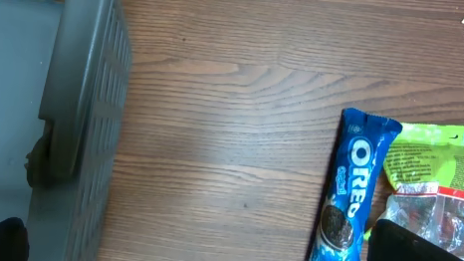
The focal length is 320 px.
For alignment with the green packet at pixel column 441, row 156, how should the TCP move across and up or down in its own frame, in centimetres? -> Right by 27.9cm; down by 12.1cm
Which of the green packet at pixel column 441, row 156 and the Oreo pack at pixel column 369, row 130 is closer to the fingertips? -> The Oreo pack
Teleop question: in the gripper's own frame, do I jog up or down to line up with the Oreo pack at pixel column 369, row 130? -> Down
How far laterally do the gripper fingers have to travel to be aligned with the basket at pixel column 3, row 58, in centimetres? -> Left by 21.7cm
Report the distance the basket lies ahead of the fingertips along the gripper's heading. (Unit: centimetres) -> ~29.1cm
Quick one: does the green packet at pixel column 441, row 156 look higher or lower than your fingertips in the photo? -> Higher
